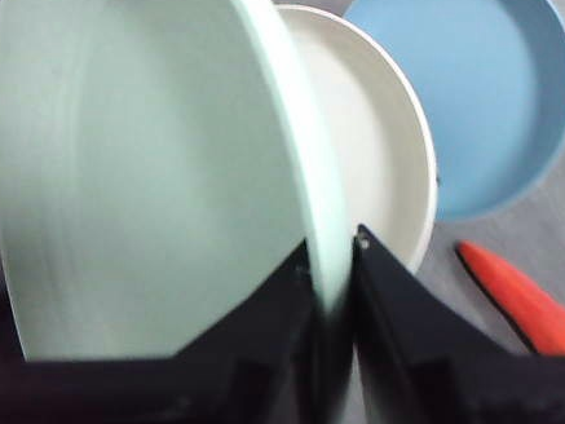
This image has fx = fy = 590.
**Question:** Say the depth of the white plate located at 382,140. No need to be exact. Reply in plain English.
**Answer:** The depth is 33 centimeters.

